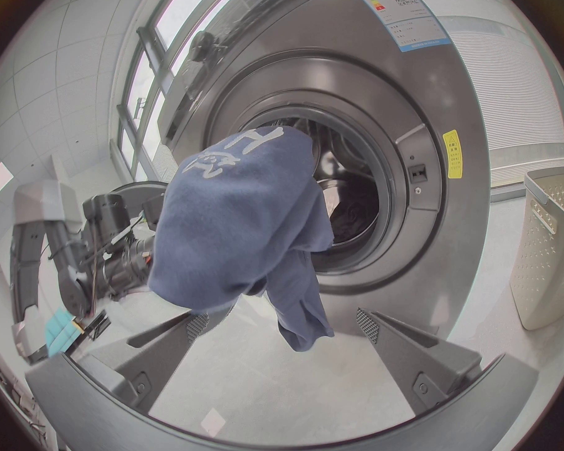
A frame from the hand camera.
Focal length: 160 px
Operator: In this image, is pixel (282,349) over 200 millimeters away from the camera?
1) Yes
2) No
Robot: 1
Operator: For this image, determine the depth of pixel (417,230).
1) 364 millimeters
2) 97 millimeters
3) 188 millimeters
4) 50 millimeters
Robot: 3
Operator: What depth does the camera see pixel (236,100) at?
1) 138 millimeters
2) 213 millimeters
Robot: 2
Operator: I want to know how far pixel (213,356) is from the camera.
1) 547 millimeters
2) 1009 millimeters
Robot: 1
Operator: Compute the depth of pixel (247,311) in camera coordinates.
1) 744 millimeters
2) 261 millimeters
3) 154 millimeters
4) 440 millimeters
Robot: 1
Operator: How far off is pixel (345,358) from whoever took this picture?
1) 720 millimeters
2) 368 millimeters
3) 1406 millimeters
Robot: 2
